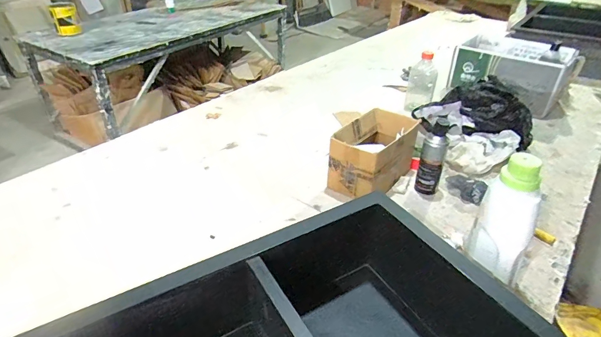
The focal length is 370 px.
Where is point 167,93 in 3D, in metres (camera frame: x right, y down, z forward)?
(-0.870, -0.496, 2.437)

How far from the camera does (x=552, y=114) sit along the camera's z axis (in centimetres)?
128.2

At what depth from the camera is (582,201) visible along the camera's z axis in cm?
93.3

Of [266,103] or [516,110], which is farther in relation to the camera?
[266,103]

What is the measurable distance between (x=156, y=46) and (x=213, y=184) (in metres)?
1.356

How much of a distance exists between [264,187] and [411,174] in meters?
0.411

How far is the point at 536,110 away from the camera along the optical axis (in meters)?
1.277

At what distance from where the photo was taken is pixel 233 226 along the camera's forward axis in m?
0.859

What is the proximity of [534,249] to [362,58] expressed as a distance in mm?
1151

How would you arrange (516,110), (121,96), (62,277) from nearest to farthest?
(62,277) → (516,110) → (121,96)

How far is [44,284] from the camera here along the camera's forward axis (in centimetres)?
72.4

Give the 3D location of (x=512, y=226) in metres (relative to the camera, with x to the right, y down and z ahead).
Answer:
(0.347, 0.095, 0.607)

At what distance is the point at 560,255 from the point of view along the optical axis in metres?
0.798

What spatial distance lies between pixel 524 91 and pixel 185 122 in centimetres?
115.5

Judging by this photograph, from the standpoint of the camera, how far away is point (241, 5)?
8.543 ft

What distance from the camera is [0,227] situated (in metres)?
0.836

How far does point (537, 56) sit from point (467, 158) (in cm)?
53.4

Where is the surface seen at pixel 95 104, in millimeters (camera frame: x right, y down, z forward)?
(-1118, -351, 2025)

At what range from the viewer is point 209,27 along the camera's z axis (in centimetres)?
230.3

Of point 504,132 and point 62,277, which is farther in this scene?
point 504,132

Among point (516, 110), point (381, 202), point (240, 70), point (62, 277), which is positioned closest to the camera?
point (381, 202)

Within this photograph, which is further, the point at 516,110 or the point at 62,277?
the point at 516,110

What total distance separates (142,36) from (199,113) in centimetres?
117.8
